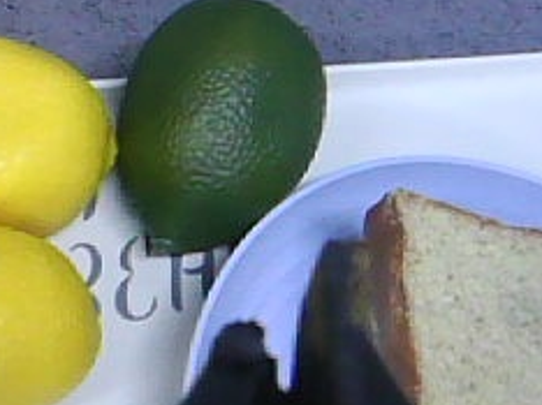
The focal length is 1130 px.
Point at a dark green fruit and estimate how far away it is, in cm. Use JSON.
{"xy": [223, 114], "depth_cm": 33.7}
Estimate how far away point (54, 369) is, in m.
0.293
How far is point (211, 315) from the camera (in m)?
0.332
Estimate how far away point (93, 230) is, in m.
0.367
